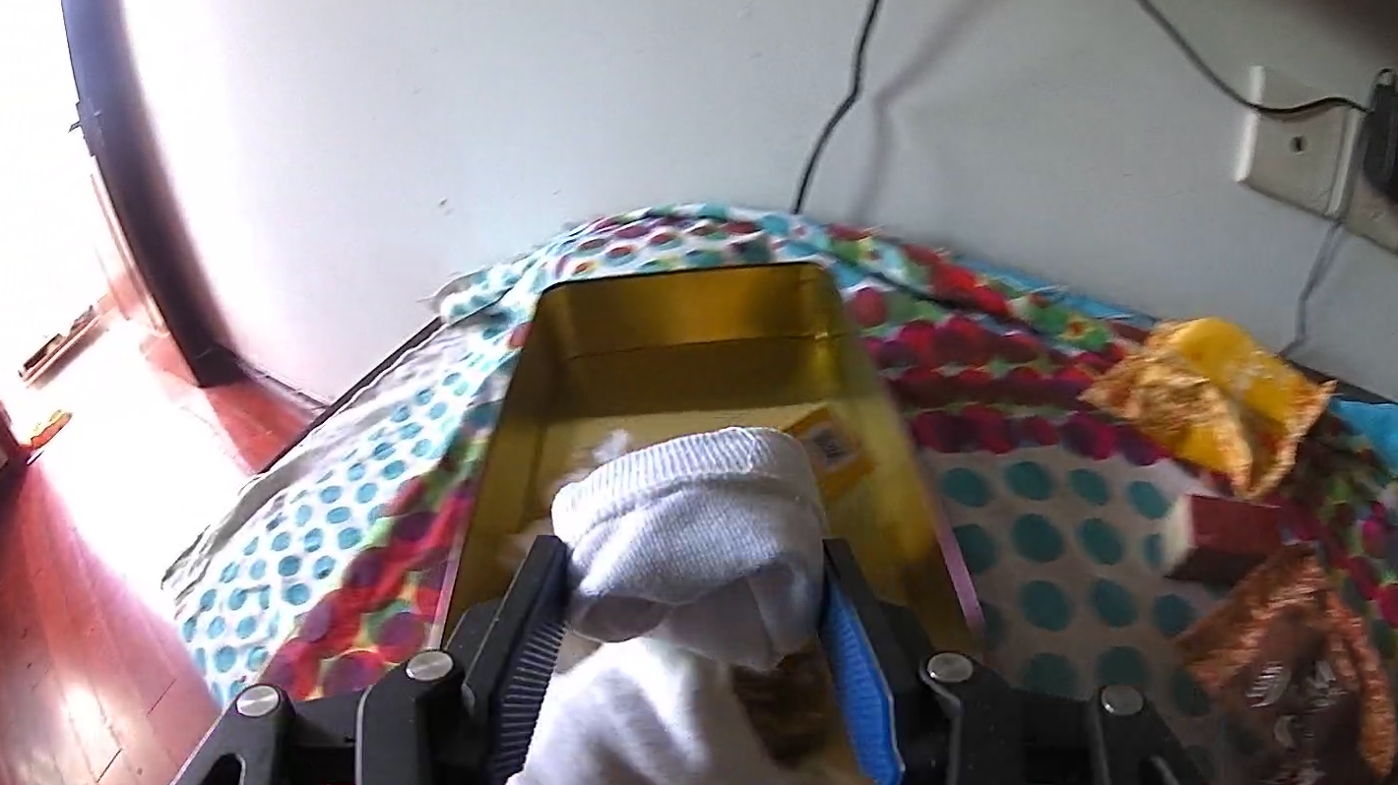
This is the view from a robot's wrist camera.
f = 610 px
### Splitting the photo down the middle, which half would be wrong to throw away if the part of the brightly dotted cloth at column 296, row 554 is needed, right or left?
Left.

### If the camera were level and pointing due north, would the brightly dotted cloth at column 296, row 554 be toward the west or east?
West.

